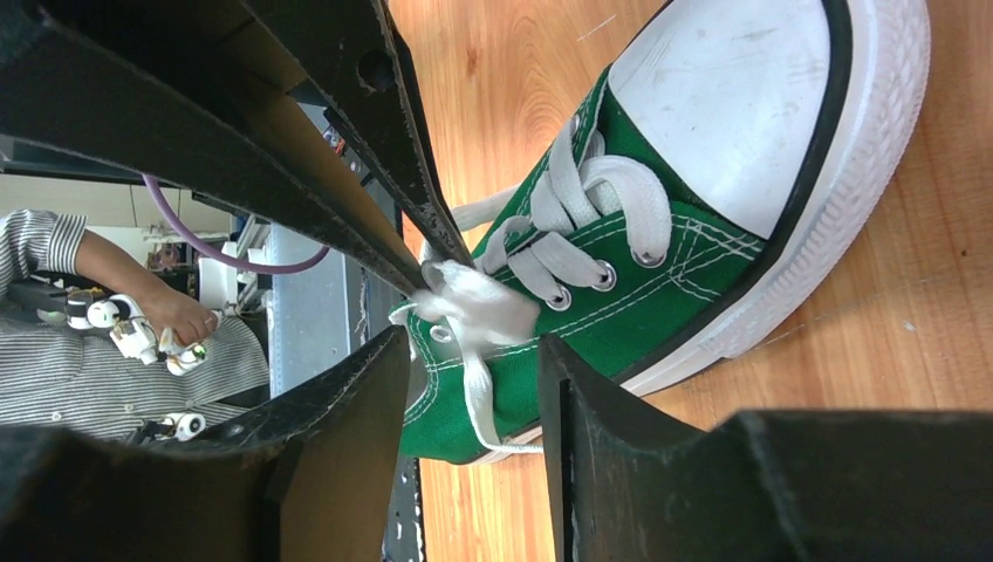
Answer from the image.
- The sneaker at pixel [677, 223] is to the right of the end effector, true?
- Yep.
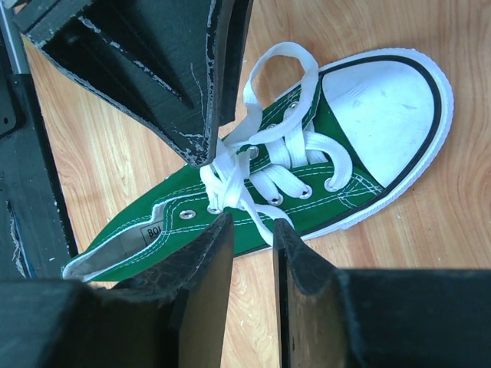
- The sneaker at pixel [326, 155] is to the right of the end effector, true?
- Yep.
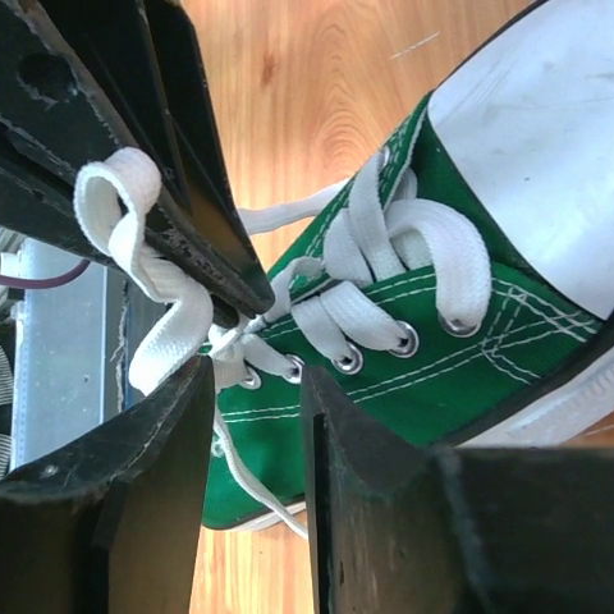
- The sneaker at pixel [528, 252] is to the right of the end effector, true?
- Yep.
